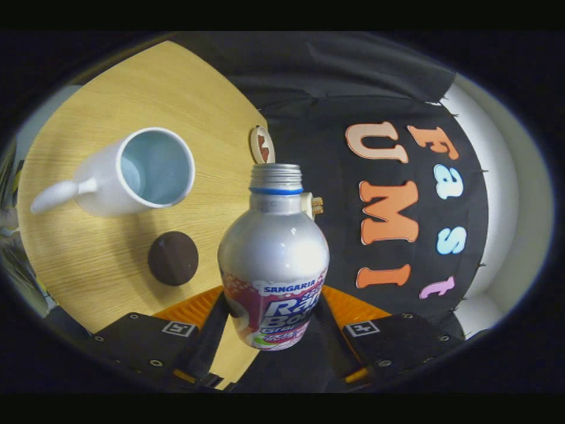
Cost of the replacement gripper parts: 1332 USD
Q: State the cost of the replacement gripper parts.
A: 1332 USD
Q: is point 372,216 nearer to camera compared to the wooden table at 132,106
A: no
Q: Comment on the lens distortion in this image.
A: The image has strong fisheye distortion, with dark, curved edges around the view.
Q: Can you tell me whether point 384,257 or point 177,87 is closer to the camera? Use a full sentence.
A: For point 384,257 versus point 177,87, closer to the camera is point 177,87.
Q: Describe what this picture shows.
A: A fisheye view from a gripper shows its jaws around a silver metal bottle, with a white mug and a dark round object on a wooden table and colourful letters on a black cloth backdrop.
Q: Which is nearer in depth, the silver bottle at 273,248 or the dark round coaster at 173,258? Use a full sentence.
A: Of the two, the silver bottle at 273,248 and the dark round coaster at 173,258, the one nearest the camera is the silver bottle.
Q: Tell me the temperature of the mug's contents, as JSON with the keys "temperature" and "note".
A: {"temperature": null, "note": "The photo can't show how warm or cold anything in the mug is."}
